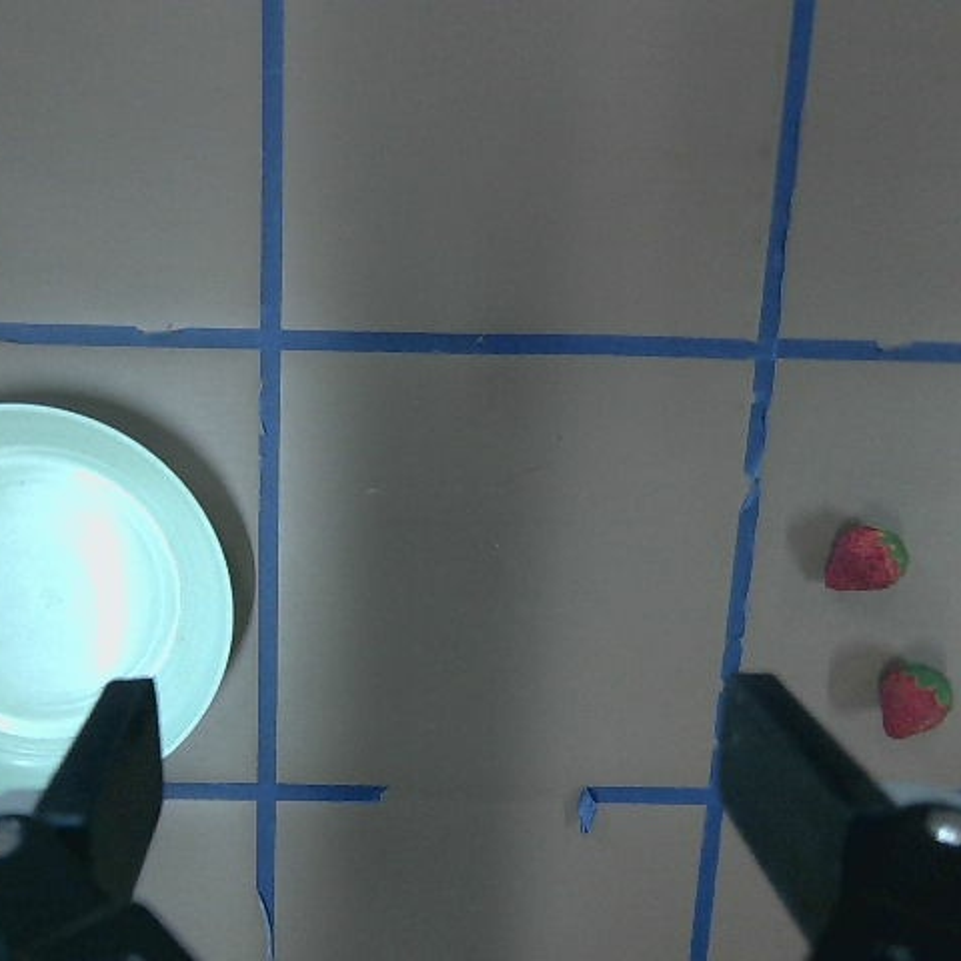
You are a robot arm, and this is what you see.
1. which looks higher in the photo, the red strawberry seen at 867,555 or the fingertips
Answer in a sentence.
In the photo, the red strawberry seen at 867,555 appears higher than the fingertips.
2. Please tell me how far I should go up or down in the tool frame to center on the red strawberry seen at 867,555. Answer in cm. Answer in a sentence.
The TCP, moving up or down in the end effector's frame to center on the red strawberry seen at 867,555, needs to go 5.7 cm down.
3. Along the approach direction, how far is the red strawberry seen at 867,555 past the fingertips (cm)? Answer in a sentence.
Along the gripper's pointing direction, the red strawberry seen at 867,555 lies ahead of the fingertips by 28.3 cm.
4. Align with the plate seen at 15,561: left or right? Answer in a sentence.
Compared with the jaws, the plate is off to the left.
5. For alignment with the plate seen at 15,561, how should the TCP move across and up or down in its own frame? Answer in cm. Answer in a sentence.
The sideways and vertical offset from the gripper's axis to the plate seen at 15,561 is 19.2 cm left and 6.4 cm down.
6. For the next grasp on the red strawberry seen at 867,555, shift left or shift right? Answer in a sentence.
The red strawberry seen at 867,555 is positioned to the gripper's right.
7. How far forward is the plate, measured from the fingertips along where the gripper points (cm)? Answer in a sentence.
Along the gripper's pointing direction, the plate lies ahead of the fingertips by 28.7 cm.
